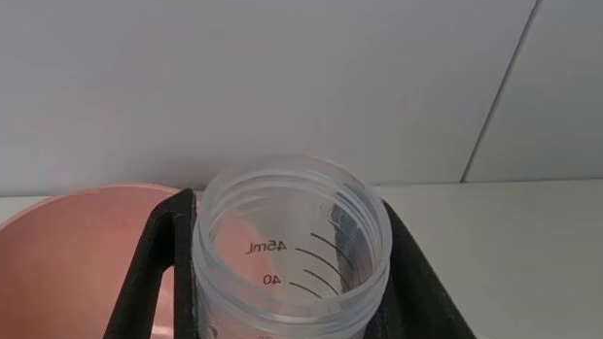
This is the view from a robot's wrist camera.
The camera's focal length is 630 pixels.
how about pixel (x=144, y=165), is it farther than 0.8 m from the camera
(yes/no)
no
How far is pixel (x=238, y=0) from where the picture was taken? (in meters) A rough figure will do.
About 0.31 m.
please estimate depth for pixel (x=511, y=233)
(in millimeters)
Pixel (x=511, y=233) sits about 410 mm away.
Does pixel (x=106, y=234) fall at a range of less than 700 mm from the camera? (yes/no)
yes
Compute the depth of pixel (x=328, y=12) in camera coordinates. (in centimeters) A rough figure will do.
Depth: 33 cm.
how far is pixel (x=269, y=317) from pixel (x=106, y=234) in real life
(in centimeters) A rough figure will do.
Roughly 24 cm.
